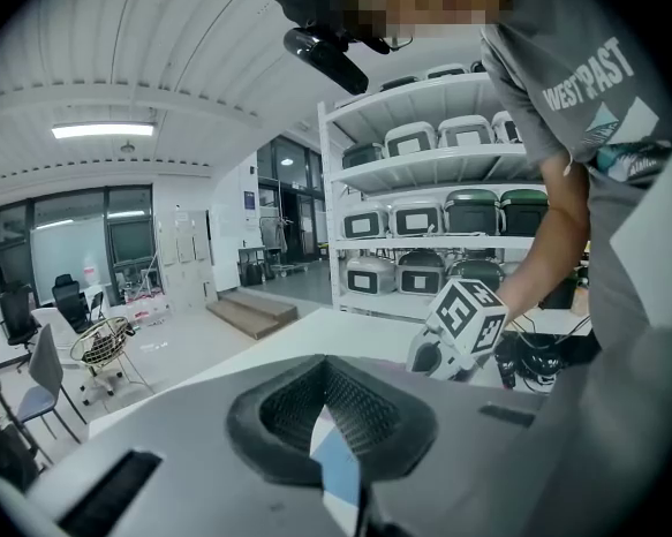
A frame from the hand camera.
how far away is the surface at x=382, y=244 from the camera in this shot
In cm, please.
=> 93.7 cm.
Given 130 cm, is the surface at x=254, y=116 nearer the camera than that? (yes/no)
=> No.
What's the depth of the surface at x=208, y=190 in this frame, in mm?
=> 2958 mm.
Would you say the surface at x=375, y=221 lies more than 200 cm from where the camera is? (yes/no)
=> No.
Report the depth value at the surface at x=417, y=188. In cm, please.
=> 124.5 cm.
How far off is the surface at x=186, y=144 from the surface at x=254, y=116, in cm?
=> 136.4 cm.
